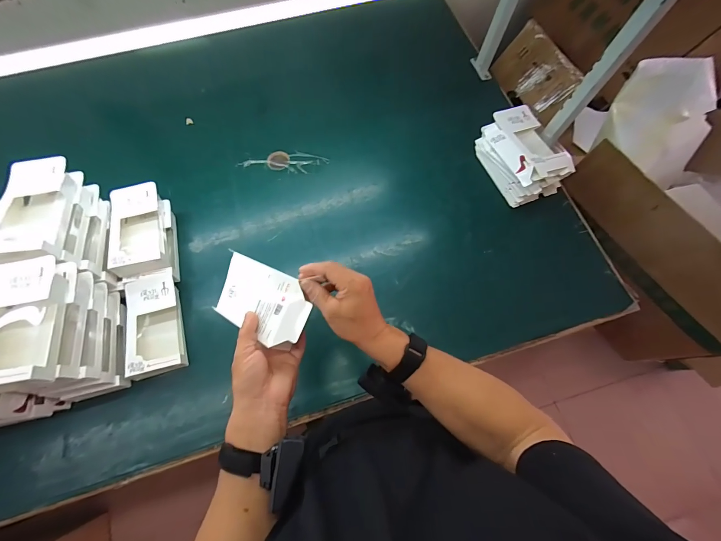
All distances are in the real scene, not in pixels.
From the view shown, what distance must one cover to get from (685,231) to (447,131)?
1.987ft

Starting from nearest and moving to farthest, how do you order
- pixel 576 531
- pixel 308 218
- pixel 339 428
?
pixel 576 531, pixel 339 428, pixel 308 218

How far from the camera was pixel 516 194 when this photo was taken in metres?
0.723

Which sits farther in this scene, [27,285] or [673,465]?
[673,465]

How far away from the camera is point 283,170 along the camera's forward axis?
2.592 feet

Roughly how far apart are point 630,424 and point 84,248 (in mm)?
1849

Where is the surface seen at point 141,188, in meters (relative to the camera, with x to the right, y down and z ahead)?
(-0.478, -0.180, 0.672)

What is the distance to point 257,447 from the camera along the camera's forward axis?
1.170 feet

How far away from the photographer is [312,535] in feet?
0.835

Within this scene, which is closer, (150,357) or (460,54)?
(150,357)

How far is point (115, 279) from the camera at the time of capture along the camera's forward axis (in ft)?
2.052

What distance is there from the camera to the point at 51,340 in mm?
460

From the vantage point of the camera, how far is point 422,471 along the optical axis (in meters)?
0.306

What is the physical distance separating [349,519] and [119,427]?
54.6 centimetres

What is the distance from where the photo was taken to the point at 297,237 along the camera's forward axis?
28.33 inches

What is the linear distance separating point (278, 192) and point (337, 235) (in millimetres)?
191

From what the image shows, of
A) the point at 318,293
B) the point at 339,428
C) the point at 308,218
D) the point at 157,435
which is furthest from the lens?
the point at 308,218

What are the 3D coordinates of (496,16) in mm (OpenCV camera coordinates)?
(344, -641, 774)

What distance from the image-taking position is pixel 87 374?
509 mm

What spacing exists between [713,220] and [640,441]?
94.4 centimetres

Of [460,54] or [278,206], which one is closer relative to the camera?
[278,206]

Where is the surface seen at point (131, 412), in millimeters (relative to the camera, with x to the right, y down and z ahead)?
(-437, 271, 587)

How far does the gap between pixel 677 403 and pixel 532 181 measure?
129.9 cm
